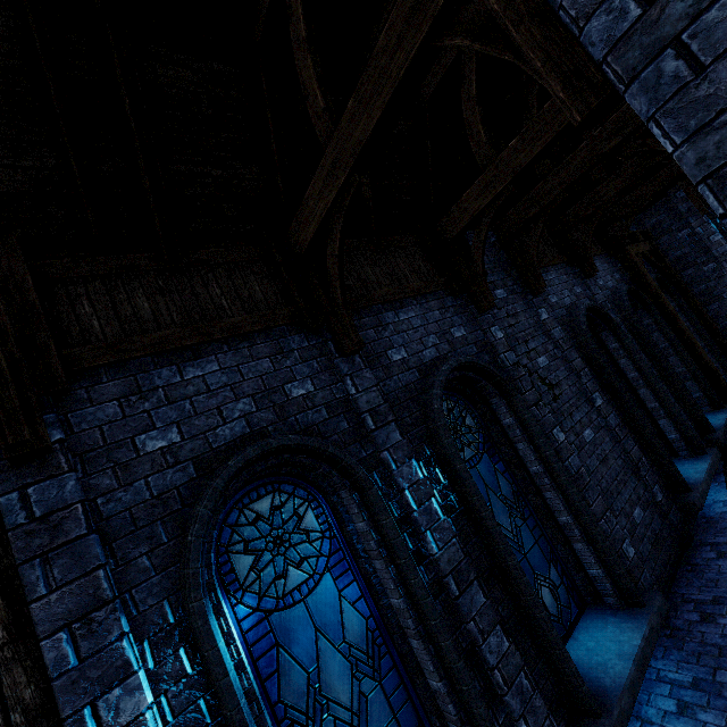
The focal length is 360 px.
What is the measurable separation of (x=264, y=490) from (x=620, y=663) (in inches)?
184

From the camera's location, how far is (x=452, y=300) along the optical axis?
242 inches

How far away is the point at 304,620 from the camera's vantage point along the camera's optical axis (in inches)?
137

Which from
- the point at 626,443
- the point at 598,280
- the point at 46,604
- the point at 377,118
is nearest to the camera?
the point at 46,604

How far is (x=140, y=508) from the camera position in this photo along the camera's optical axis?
2887mm

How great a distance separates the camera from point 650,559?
5.86 meters

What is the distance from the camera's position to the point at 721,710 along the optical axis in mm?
3938

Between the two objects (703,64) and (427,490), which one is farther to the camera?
(427,490)

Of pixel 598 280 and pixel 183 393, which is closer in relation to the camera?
pixel 183 393

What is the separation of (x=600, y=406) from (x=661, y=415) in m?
2.63

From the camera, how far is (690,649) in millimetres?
4746

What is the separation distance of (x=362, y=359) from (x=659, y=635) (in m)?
5.76

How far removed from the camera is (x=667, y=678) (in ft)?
14.9

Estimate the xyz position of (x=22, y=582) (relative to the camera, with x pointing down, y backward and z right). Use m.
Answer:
(1.44, -2.39, -2.24)

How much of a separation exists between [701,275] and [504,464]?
531 inches

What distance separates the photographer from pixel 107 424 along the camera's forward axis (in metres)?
3.01

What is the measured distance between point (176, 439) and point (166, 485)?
1.30ft

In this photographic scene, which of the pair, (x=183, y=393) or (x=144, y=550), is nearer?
(x=144, y=550)

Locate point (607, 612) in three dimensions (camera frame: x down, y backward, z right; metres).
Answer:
(3.48, -5.07, 3.40)

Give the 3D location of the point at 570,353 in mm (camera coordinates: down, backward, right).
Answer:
(-193, -7258, 4139)

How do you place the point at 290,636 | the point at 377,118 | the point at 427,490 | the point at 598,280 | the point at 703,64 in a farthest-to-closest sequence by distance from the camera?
1. the point at 598,280
2. the point at 427,490
3. the point at 290,636
4. the point at 377,118
5. the point at 703,64

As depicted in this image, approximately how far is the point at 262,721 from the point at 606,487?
19.4 ft

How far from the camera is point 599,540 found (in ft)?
16.8
